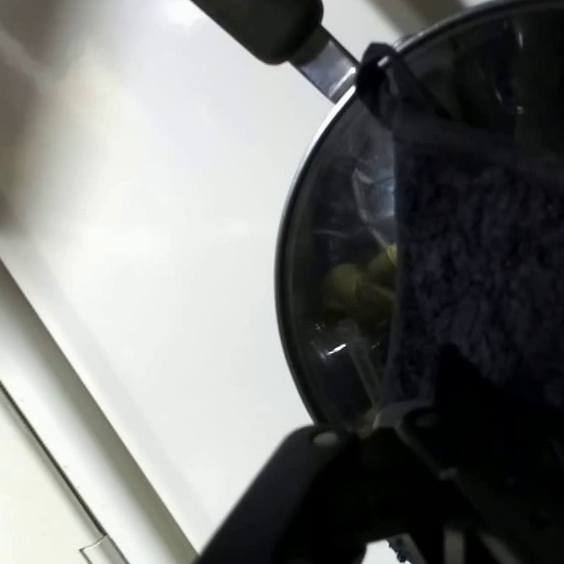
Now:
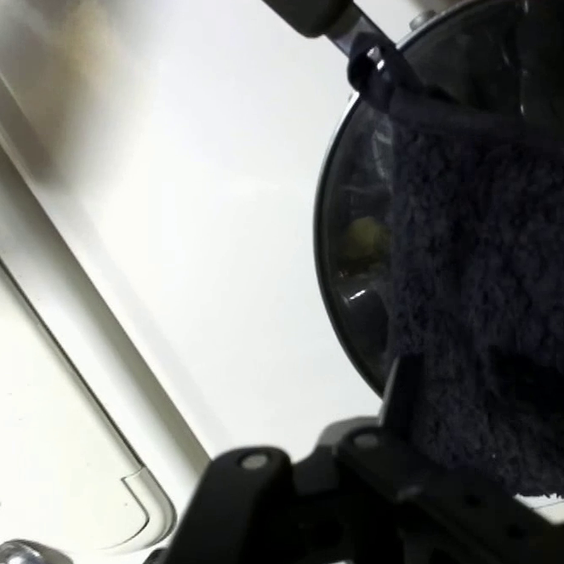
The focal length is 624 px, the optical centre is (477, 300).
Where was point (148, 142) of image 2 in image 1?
[111, 183]
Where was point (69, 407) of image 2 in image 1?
[23, 470]
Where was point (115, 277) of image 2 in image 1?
[75, 328]
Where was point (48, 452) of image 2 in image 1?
out of view
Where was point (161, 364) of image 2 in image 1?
[124, 422]
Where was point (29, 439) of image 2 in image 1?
out of view
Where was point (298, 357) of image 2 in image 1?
[274, 414]
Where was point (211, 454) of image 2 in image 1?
[179, 521]
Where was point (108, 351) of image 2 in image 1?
[67, 409]
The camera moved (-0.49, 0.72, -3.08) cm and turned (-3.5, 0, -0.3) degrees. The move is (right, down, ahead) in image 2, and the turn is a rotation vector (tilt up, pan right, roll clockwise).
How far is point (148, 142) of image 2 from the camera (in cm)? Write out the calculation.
In image 1: (111, 183)
Lens distortion: small
With the camera's turn undone = (111, 183) rotated by (3.5, 0, 0.3) degrees = (107, 141)
Parallax in x = 107 - 148 = -41 px
Pixels from centre = 107 - 477 = -370 px
Depth = (focal length * move right - pixels from centre * move ahead) / parallax = (624 * (-0.49) - (-370) * (-3.08)) / (-41) = (-305.76 - 1139.6) / (-41) = -1445.36 / (-41) = 35.3 cm
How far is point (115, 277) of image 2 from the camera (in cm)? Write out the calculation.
In image 1: (75, 328)
Lens distortion: small
With the camera's turn undone = (75, 328) rotated by (3.5, 0, 0.3) degrees = (75, 288)
Parallax in x = 75 - 115 = -40 px
Pixels from centre = 75 - 477 = -402 px
Depth = (focal length * move right - pixels from centre * move ahead) / parallax = (624 * (-0.49) - (-402) * (-3.08)) / (-40) = (-305.76 - 1238.16) / (-40) = -1543.92 / (-40) = 38.6 cm
